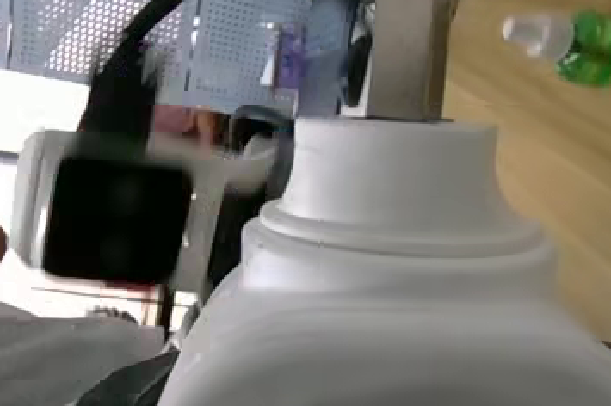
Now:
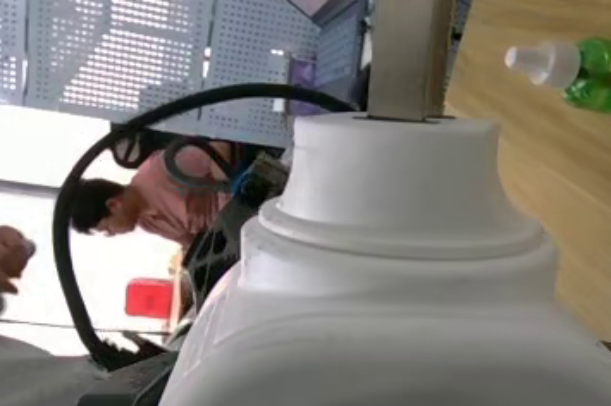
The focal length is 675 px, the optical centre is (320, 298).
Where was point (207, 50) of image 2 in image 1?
[196, 20]
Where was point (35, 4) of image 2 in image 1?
out of view
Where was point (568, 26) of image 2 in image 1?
out of view
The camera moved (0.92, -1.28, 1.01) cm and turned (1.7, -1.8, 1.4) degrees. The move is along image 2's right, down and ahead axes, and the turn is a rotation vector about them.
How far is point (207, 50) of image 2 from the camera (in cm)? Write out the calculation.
In image 1: (196, 20)
Lens distortion: small
Corrected for the turn = (196, 20) rotated by (-1.7, 1.8, -1.4) degrees = (213, 47)
Shift in x = 213 − 207 = 6 px, too small to triangulate
Estimated depth ≈ 140.6 cm
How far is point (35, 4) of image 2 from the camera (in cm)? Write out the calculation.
In image 1: out of view, so can't triangulate
Estimated depth ≈ 129.7 cm
